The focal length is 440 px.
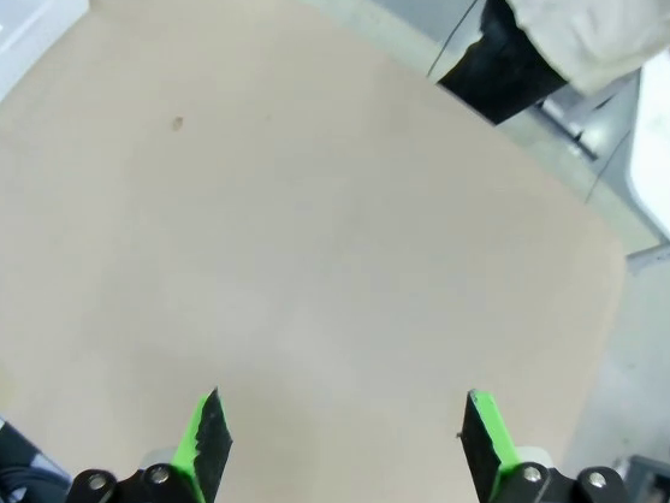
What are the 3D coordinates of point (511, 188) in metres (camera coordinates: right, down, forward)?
(0.217, -0.079, 0.505)

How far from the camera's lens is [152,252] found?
39.0 centimetres

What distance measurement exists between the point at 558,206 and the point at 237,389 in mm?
449

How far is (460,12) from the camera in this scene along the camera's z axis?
1.700 meters

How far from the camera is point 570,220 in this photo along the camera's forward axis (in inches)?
20.55

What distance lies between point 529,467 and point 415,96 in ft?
1.571

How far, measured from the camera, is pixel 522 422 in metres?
0.441

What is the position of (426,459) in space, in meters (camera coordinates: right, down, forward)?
(0.093, 0.212, 0.407)

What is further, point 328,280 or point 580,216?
point 580,216

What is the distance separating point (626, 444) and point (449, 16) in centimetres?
196.2

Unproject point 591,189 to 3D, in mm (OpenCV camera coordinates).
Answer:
(1075, -272, 1615)

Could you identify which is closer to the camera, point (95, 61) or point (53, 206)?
point (53, 206)

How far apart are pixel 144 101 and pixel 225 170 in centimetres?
12.3

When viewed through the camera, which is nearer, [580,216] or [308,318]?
[308,318]

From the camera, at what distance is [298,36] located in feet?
1.581

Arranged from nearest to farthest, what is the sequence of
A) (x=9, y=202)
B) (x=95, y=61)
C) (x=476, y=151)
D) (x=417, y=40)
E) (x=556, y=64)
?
1. (x=9, y=202)
2. (x=95, y=61)
3. (x=476, y=151)
4. (x=556, y=64)
5. (x=417, y=40)

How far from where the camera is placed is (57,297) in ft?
1.174

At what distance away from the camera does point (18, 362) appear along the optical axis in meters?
0.333

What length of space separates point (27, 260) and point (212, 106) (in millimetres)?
248

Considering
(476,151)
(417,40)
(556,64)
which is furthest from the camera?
(417,40)

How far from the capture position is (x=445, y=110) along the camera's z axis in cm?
50.7

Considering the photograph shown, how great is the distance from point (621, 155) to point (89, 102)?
2077 millimetres

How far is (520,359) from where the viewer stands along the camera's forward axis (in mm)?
457
